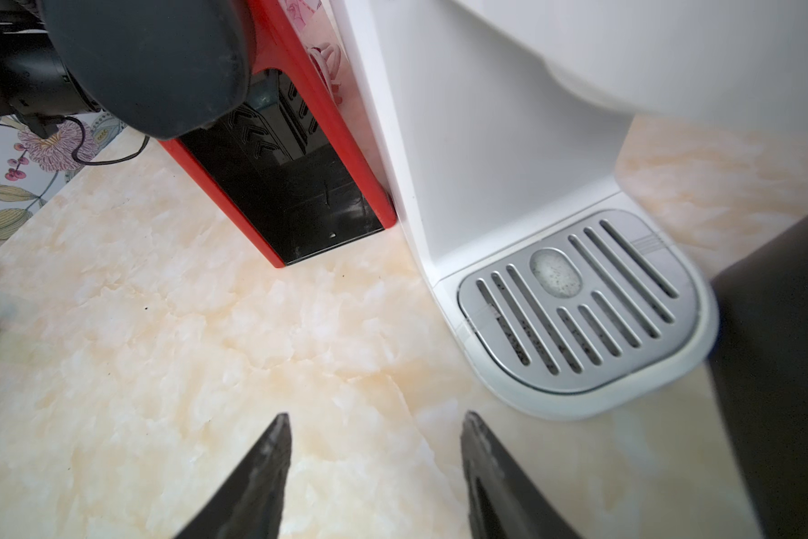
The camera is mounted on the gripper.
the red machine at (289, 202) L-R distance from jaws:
Left 2.9 inches.
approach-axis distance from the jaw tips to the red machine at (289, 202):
7.3 inches.
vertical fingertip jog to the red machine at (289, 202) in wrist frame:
Up 0.6 inches.
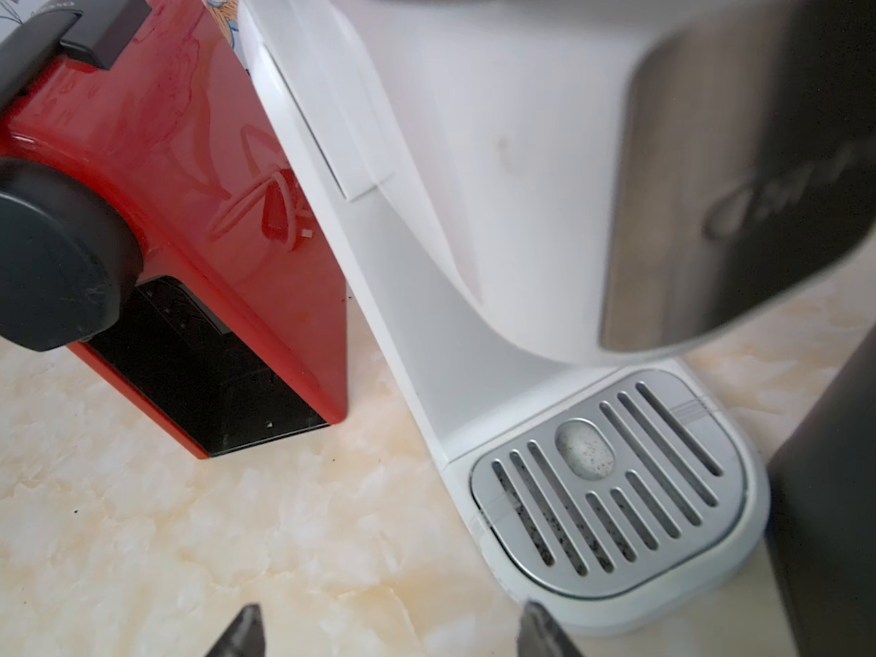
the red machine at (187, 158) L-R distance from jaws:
Left 3.7 inches.
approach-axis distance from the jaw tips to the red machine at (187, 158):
6.5 inches.
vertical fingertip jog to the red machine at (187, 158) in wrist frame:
Up 3.0 inches.
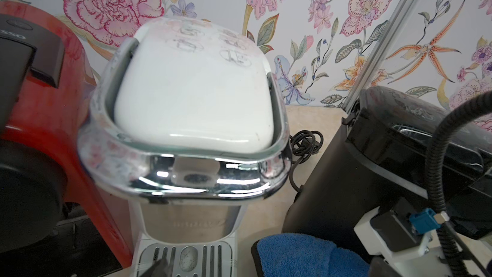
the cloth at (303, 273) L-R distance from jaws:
Right 1.4 inches.
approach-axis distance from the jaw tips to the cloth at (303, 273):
3.0 inches.
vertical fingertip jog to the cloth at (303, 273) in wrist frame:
Down 4.4 inches.
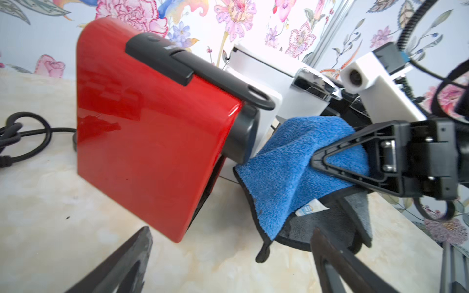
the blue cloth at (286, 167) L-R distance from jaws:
Right 2.1 inches.
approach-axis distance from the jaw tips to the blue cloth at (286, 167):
2.8 inches.
